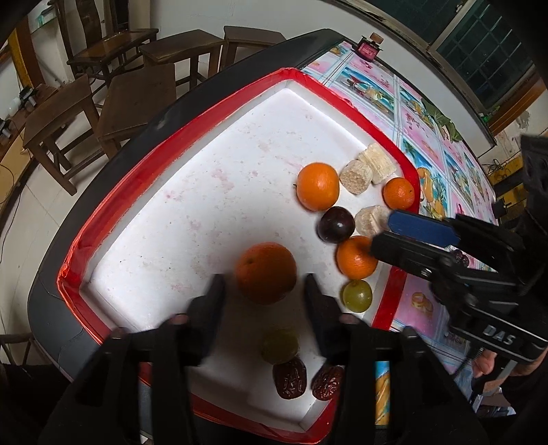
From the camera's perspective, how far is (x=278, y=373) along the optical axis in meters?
0.11

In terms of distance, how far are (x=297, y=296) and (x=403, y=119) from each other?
0.39m

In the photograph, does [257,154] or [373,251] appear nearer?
[373,251]

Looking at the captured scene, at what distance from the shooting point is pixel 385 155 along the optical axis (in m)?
0.18

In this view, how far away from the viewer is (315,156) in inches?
7.47

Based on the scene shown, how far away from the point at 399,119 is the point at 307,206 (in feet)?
1.04

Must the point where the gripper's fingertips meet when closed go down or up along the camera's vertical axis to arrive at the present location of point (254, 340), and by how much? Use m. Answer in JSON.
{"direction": "down", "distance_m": 0.042}

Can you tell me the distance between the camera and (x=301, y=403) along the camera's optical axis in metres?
0.12

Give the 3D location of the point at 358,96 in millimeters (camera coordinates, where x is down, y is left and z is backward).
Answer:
(-214, -160, -279)

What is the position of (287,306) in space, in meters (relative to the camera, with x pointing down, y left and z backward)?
(0.057, -0.017, -0.138)

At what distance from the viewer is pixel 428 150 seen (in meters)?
0.29

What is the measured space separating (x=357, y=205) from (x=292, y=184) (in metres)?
0.07

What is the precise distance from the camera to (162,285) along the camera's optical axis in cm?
12.1

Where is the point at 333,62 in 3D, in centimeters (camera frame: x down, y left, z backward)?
(-32.4, -14.0, -31.2)

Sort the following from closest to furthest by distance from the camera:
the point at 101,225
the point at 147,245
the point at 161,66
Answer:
1. the point at 101,225
2. the point at 147,245
3. the point at 161,66

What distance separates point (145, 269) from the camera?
120mm

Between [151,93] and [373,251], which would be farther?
[151,93]

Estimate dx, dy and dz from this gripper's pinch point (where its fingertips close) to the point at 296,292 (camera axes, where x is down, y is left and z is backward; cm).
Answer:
(1.3, -2.4, -1.3)

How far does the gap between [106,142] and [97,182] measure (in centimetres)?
52.2

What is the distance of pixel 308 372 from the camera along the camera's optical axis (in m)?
0.13

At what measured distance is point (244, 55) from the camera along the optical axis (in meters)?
1.03

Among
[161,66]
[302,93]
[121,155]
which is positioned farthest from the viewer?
[161,66]

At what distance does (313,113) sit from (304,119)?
22 mm

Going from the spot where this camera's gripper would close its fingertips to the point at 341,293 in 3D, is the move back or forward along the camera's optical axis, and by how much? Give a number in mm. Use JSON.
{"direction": "forward", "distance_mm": 22}

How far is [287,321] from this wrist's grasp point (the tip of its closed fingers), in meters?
0.04

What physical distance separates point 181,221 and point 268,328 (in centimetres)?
9.4

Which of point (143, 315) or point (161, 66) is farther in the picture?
point (161, 66)
